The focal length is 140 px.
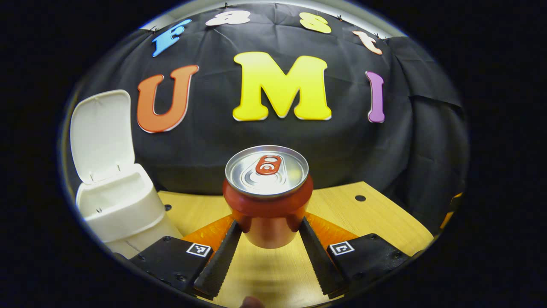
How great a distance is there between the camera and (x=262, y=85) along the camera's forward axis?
1.297ft

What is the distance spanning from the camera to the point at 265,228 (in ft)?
0.29

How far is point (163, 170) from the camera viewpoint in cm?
42.7

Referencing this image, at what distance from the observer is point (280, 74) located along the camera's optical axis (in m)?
0.39

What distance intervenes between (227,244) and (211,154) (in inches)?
16.21

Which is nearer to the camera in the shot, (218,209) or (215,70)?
(215,70)

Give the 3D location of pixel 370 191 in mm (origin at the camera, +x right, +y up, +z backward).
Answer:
(476, -184, -519)

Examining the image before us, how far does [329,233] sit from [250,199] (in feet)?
0.24

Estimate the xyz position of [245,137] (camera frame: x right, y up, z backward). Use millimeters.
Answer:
(-91, 76, -445)

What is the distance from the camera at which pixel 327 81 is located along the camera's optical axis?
407mm

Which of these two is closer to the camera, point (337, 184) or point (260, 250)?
point (260, 250)

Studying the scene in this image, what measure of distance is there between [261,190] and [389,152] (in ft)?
2.81

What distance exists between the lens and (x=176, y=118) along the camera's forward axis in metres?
0.39

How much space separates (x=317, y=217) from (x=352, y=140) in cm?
50.5

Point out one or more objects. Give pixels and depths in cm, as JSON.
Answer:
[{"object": "desk", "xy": [375, 222], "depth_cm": 33.2}, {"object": "pop can", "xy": [266, 196], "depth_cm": 7.6}]

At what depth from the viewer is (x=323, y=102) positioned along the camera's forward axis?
43.0 cm

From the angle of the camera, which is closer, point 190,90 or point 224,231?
point 224,231

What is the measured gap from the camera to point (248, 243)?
1.070ft
